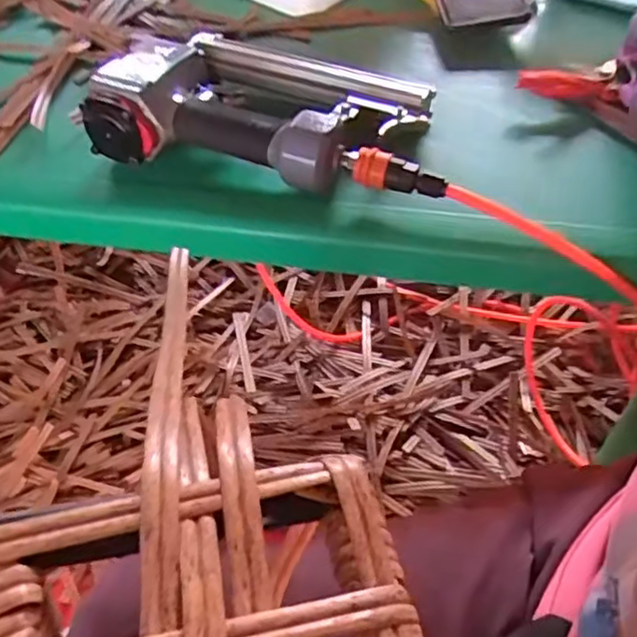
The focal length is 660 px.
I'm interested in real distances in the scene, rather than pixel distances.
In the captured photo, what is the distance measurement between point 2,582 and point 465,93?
0.488 m

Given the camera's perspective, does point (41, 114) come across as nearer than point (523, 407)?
Yes

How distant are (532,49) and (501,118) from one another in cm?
15.3

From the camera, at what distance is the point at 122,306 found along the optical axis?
1044mm

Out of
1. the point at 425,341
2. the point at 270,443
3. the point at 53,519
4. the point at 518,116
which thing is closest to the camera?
the point at 53,519

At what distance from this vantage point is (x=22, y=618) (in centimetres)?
18.3

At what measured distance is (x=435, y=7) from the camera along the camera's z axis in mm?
637

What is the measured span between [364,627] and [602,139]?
42.8 cm

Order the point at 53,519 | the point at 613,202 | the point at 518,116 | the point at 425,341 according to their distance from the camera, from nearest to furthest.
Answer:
the point at 53,519 < the point at 613,202 < the point at 518,116 < the point at 425,341

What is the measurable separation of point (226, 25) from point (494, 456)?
1.940ft

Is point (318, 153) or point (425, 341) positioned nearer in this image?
point (318, 153)

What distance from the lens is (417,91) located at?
516 millimetres

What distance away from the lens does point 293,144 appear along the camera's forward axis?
47.3 cm

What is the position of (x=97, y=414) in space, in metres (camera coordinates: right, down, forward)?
(-0.311, 0.135, 0.919)

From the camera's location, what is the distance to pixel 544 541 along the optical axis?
0.380 m

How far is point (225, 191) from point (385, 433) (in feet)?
1.507

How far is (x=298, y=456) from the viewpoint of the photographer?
86.8 cm

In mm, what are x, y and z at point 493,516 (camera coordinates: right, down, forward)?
(108, 123, 406)

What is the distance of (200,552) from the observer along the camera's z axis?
202mm

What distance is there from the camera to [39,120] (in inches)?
22.11

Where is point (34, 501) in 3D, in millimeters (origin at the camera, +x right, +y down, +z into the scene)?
(-375, 241, 855)

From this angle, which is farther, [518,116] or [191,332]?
[191,332]

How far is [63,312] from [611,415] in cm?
81.2
